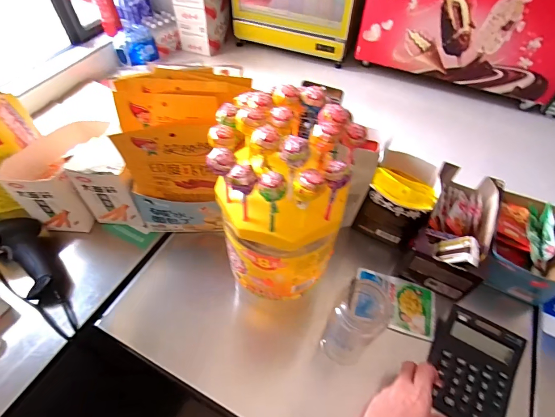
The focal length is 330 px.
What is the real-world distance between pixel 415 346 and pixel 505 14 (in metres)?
2.171

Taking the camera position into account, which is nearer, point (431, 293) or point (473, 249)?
point (473, 249)

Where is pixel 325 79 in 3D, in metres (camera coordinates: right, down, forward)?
(0.359, -0.963, 2.454)

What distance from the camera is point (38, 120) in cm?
178.5

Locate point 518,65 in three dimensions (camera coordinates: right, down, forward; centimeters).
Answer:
(147.1, -87.4, 200.4)

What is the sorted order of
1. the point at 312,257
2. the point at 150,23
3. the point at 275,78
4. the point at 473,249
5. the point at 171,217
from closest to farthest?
the point at 312,257 → the point at 473,249 → the point at 171,217 → the point at 150,23 → the point at 275,78

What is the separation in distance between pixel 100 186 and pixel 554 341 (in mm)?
722

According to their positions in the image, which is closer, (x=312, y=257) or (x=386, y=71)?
(x=312, y=257)

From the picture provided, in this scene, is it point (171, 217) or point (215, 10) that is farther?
point (215, 10)

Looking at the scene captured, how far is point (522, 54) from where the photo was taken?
196.8 centimetres

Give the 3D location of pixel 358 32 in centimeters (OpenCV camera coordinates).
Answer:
(53.7, -117.1, 218.7)

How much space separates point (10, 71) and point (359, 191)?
7.036 feet

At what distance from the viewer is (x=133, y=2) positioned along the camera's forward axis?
83.65 inches

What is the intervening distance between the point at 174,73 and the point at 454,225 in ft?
1.675

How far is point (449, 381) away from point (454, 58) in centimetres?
221.6

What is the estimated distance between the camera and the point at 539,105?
2091mm

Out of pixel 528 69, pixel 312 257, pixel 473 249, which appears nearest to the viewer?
pixel 312 257

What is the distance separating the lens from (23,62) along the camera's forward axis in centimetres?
185.0

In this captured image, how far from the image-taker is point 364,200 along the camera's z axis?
538 millimetres

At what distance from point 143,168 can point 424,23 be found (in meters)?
2.217

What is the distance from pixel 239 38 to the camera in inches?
93.29

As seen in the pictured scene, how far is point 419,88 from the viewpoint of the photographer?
91.07 inches

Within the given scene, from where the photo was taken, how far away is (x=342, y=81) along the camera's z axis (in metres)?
2.437
